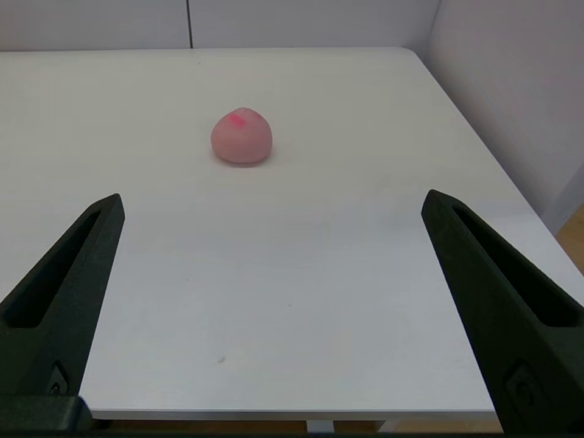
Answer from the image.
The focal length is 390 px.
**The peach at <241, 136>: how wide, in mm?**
Approximately 65 millimetres

